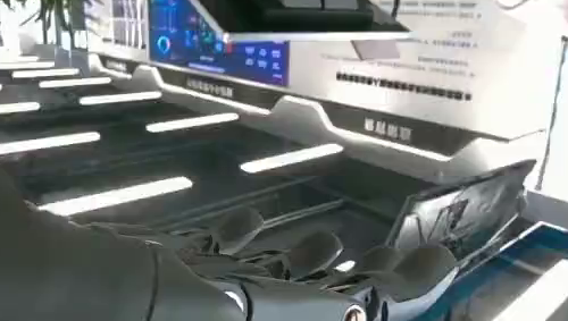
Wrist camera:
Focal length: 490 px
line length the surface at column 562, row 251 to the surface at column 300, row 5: 3.4 meters.
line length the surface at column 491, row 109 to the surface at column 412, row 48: 1.1 meters.
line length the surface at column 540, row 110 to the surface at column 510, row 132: 0.4 meters.
